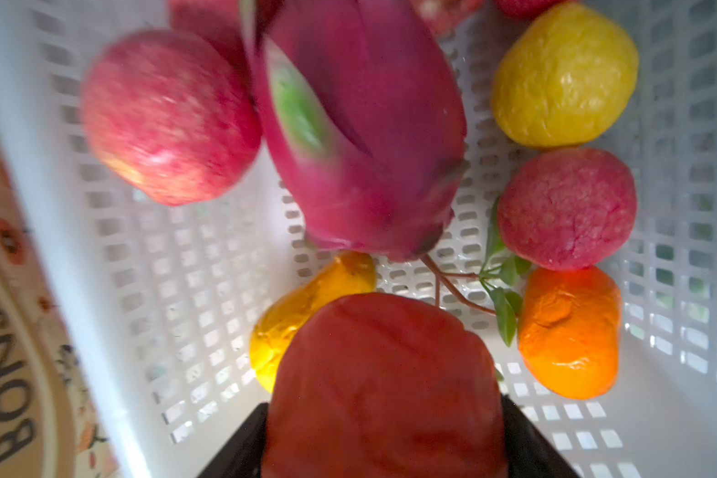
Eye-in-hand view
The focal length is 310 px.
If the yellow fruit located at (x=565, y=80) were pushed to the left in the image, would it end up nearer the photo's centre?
Yes.

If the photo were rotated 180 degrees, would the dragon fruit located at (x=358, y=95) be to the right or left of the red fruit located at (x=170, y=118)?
Left.

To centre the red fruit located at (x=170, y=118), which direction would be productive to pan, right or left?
Left.

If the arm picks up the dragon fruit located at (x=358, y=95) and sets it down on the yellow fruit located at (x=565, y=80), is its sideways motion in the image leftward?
No.

